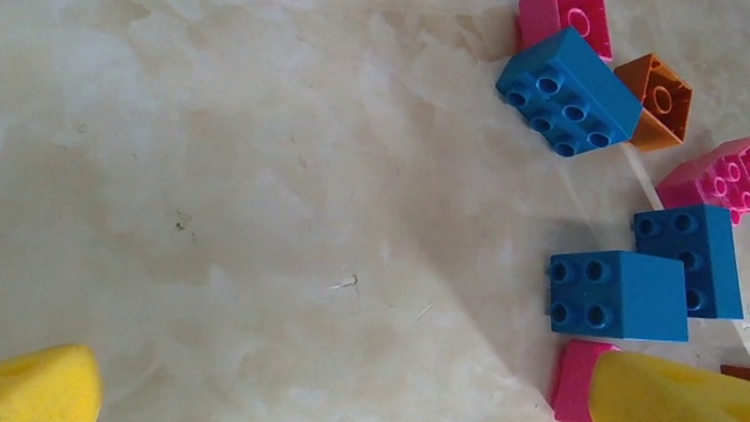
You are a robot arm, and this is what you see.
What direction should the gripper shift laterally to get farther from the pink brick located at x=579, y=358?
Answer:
Left.
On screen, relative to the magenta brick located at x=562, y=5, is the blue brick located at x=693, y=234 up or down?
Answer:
Down.
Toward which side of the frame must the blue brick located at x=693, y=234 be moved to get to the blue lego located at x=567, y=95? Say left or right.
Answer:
Left.
